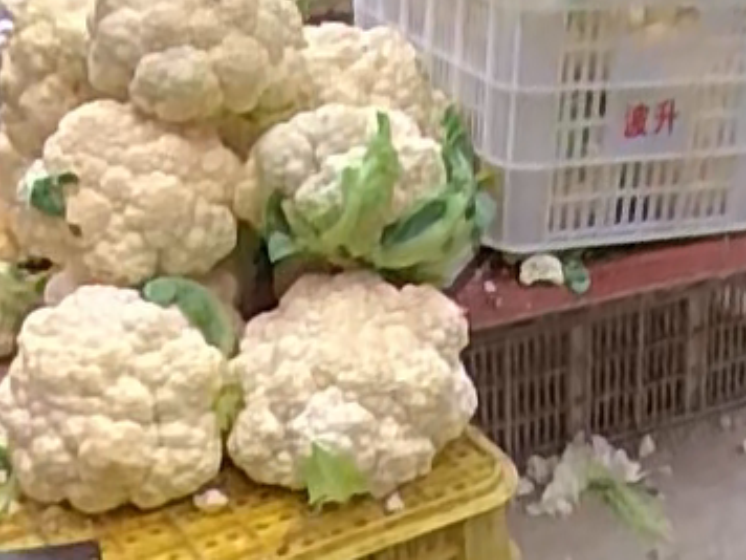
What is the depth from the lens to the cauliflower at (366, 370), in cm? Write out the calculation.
Edge pixels: (238, 383), (474, 384)
Real span across the view: about 18.3 cm
Apparent span = sqrt((474 - 238)^2 + (384 - 383)^2) = 236 px
Focal length: about 1280 px
Distance from the camera = focal length * real span / apparent span = 1280 * 18.3 / 236 = 99.3 cm
